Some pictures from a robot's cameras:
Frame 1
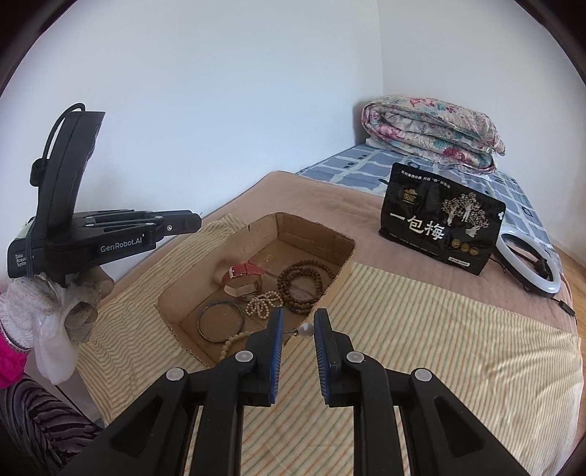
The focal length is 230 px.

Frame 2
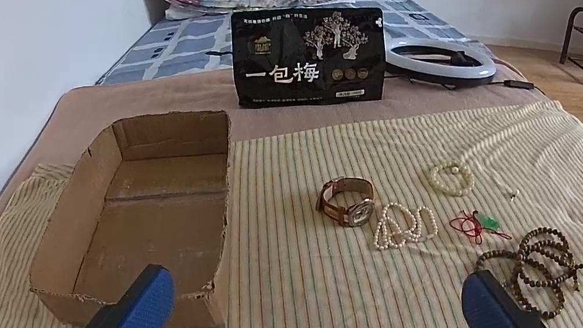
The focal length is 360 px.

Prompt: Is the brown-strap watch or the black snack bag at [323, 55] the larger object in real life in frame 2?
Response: black snack bag

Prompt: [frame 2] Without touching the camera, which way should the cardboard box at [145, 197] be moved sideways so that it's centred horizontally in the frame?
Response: right

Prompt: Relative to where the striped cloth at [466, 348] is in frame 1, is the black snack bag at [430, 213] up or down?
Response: up

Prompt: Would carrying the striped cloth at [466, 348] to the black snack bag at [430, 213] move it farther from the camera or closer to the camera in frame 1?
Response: farther

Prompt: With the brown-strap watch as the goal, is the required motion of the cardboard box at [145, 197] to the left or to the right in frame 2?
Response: right

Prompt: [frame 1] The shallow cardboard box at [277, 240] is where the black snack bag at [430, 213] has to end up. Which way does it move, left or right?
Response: left

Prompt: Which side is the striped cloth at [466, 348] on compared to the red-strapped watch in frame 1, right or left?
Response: right

